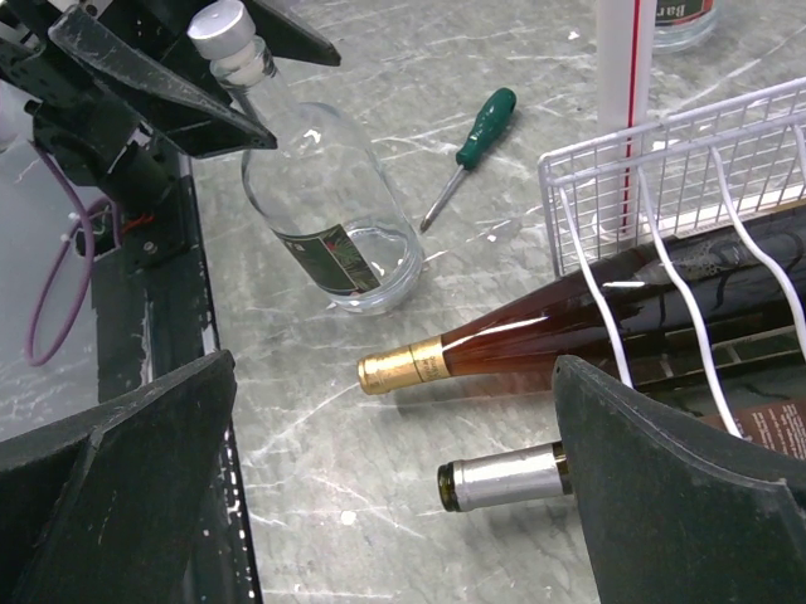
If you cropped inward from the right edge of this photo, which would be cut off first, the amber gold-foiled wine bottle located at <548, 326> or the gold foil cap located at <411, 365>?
the amber gold-foiled wine bottle
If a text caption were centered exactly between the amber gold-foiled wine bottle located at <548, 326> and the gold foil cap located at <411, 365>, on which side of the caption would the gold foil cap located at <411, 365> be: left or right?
left
